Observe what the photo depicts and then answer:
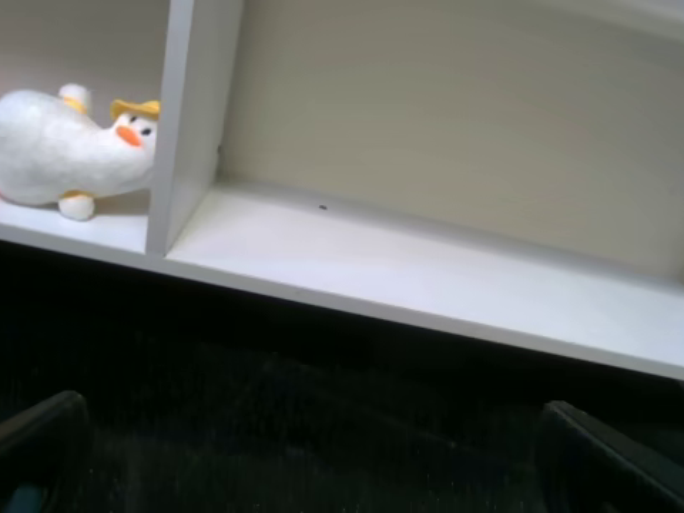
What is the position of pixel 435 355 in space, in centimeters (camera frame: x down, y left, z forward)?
(9.0, -8.4, 42.9)

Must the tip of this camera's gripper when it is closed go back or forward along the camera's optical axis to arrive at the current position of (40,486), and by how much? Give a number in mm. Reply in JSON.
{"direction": "back", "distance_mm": 21}

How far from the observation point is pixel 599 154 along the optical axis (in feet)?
1.558

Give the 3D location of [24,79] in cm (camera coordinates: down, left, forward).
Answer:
(-16.5, 29.5, 41.4)

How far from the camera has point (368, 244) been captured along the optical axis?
40.3 centimetres

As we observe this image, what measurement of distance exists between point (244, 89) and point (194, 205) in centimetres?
13.6

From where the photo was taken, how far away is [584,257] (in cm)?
52.6

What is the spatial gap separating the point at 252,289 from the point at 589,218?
381mm

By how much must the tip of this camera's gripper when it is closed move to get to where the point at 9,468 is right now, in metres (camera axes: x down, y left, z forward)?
(0.002, 0.046, -0.030)

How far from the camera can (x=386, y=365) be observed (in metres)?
0.398

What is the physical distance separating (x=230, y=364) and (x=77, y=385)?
4.11 inches

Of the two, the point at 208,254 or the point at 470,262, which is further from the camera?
the point at 470,262

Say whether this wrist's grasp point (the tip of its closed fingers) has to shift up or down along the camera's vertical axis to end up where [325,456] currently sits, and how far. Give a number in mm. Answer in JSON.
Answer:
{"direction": "down", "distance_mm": 97}

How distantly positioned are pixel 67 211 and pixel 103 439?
149 millimetres

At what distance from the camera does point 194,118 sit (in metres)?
0.298

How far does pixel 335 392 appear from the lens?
0.351 meters

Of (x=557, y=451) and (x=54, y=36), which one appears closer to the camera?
(x=557, y=451)

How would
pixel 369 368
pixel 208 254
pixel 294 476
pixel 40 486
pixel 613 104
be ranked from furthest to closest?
pixel 613 104, pixel 369 368, pixel 208 254, pixel 294 476, pixel 40 486

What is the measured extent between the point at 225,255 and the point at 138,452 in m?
0.133

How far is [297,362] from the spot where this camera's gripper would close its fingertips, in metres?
0.279

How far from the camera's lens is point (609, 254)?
1.726ft

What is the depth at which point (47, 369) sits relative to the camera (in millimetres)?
296

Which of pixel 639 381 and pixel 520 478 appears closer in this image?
pixel 520 478

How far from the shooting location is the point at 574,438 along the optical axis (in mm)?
87

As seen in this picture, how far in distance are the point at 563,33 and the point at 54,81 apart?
0.463 metres

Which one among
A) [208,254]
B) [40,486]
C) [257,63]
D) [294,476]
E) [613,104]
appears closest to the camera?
[40,486]

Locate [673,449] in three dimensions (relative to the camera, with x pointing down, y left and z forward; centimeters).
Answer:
(16.0, -27.3, 39.9)
